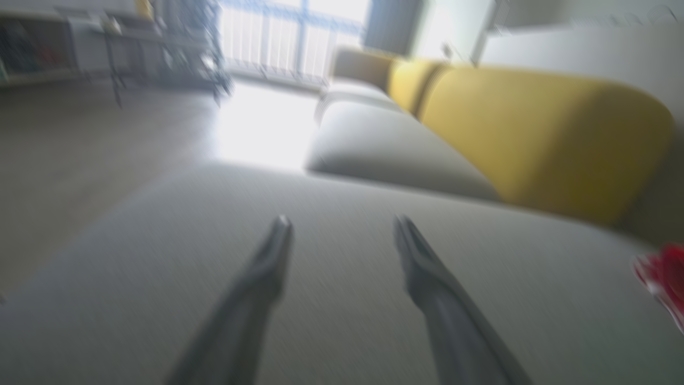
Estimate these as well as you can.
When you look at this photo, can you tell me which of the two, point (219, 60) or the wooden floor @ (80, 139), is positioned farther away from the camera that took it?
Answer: I'd go with point (219, 60).
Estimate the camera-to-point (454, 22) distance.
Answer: Around 2.10 m.
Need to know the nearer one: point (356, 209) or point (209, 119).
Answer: It looks like point (356, 209) is nearer.
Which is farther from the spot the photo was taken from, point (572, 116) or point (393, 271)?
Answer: The more distant is point (572, 116).
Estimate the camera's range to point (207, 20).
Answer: Estimated at 2.35 m.
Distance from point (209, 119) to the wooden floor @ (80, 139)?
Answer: The distance is about 0.77 m.
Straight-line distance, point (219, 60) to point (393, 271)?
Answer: I get 3.08 m.
